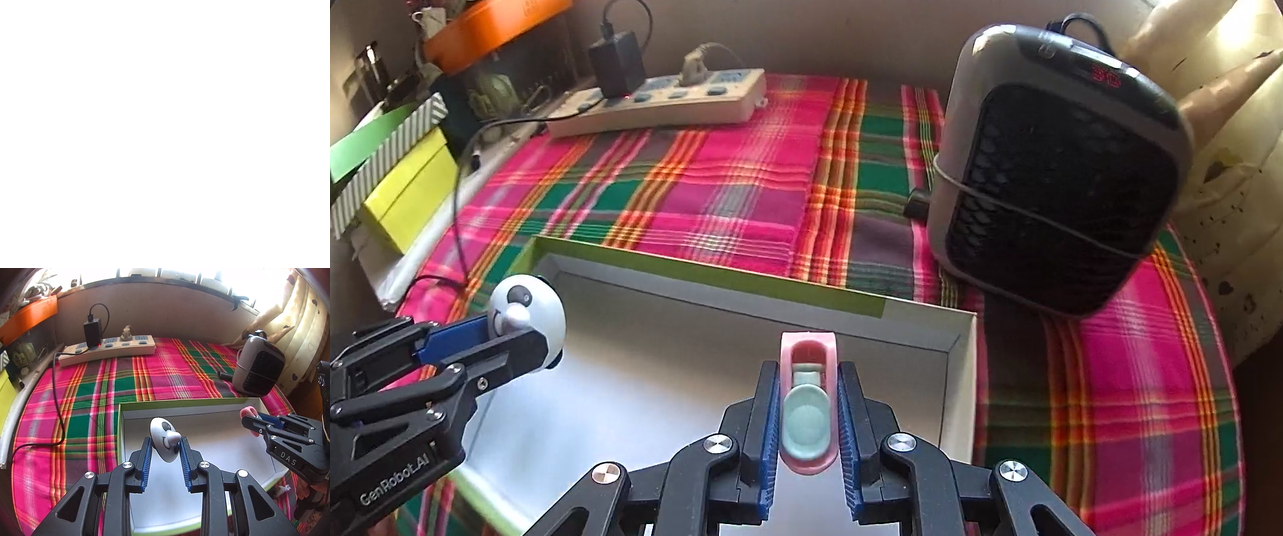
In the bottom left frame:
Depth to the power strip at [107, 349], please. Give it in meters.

It's 0.247 m away.

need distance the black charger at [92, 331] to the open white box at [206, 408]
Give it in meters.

Roughly 0.288 m.

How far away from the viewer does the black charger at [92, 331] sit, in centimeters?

The depth is 21.8 cm.

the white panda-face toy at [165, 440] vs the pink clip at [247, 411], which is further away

The pink clip is the farther one.

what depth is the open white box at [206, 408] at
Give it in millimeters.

Depth: 182 mm.

